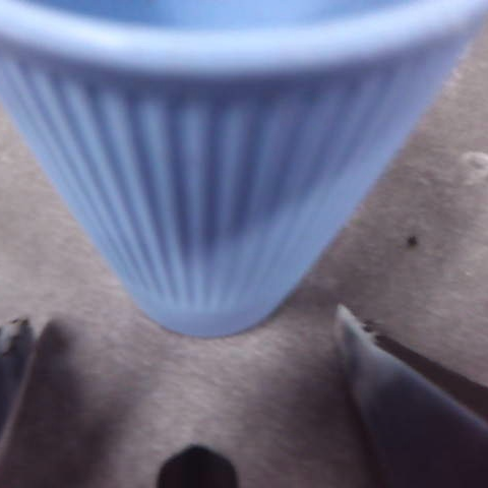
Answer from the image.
Input: What is the vertical displacement of the cup near (212, 183) from the gripper axis in the gripper frame? Measure in cm. Reply in plain English.
Output: Shift 6.0 centimeters up to line up.
